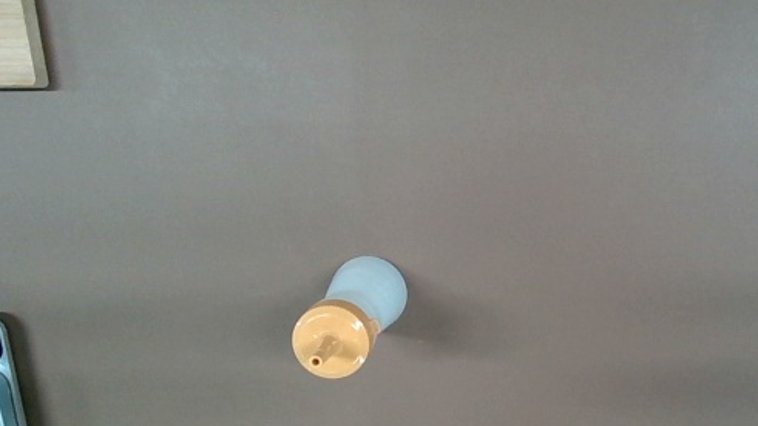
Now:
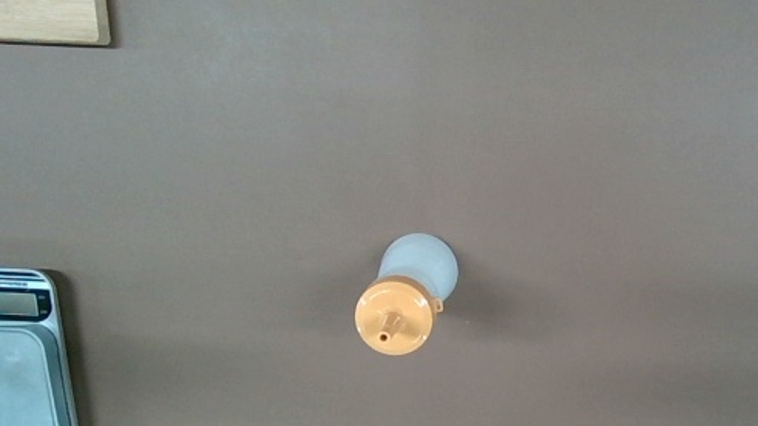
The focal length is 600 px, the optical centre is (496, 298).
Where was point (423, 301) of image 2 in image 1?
[359, 324]
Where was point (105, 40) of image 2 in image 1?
[43, 83]
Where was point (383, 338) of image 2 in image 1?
[315, 362]
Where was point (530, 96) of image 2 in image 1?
[466, 115]
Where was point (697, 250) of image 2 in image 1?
[641, 257]
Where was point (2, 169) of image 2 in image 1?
out of view
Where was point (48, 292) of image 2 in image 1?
[0, 335]
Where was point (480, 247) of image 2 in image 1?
[428, 266]
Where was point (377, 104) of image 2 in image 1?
[316, 131]
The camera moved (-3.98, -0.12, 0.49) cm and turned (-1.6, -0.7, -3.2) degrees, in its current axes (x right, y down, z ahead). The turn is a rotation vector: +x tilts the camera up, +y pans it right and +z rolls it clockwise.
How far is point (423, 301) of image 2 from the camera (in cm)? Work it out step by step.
In image 1: (359, 324)
Lens distortion: small
Without the rotation = (359, 324) rotated by (1.6, 0.7, 3.2) degrees = (366, 300)
Parallax in x = 366 - 423 = -57 px
Pixels from centre = 366 - 496 = -130 px
Depth = (focal length · move right - pixels from centre · move ahead) / parallax = (600 · (-3.98) - (-130) · 0.49) / (-57) = (-2388 - (-63.7)) / (-57) = -2324.3 / (-57) = 40.8 cm
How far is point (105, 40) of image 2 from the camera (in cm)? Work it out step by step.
In image 1: (43, 83)
Lens distortion: small
Without the rotation = (43, 83) rotated by (1.6, 0.7, 3.2) degrees = (63, 41)
Parallax in x = 63 - 105 = -42 px
Pixels from centre = 63 - 496 = -433 px
Depth = (focal length · move right - pixels from centre · move ahead) / parallax = (600 · (-3.98) - (-433) · 0.49) / (-42) = (-2388 - (-212.17)) / (-42) = -2175.83 / (-42) = 51.8 cm
